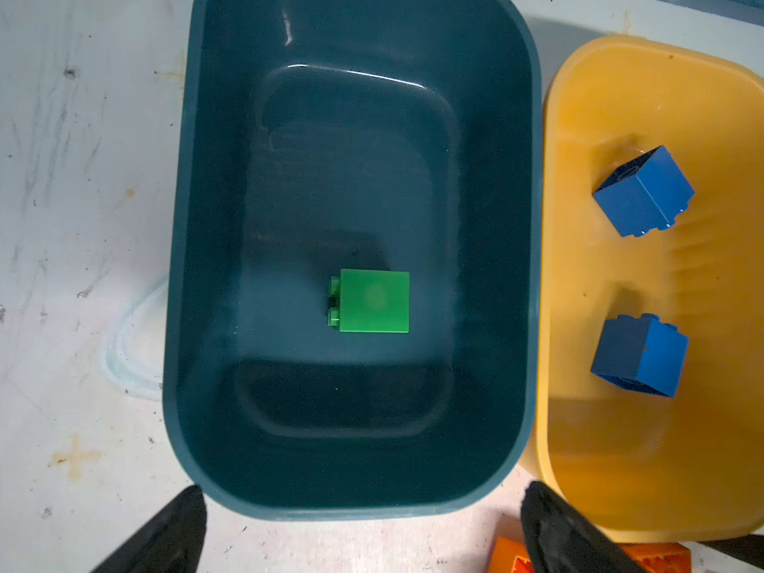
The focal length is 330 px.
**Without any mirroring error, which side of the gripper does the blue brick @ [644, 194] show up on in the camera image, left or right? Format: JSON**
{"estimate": "right"}

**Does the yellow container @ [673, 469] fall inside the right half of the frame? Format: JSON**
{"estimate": "yes"}

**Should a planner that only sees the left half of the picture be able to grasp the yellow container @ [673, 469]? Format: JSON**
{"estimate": "no"}

